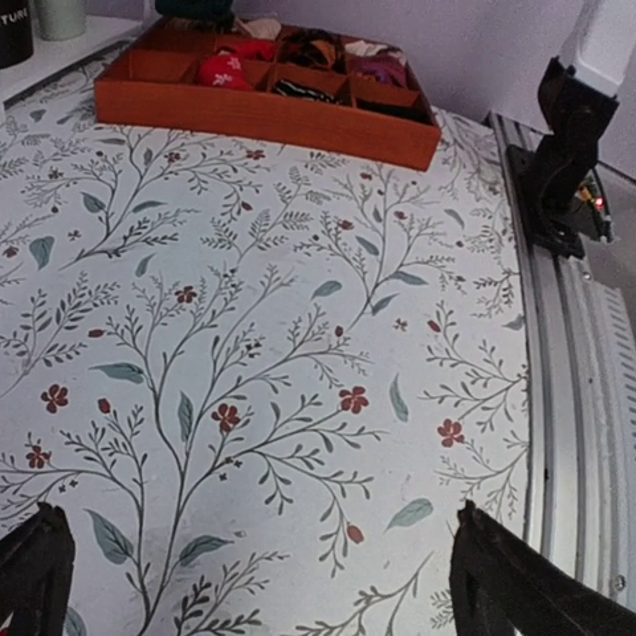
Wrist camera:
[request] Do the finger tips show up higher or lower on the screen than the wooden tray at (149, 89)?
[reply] lower
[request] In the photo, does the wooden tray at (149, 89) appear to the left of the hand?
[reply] yes
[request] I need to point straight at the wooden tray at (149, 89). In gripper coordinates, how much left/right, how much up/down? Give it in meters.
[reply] left by 0.103 / up by 0.111
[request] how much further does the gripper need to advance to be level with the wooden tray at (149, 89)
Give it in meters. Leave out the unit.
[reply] 0.367
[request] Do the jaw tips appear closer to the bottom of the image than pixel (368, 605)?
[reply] no
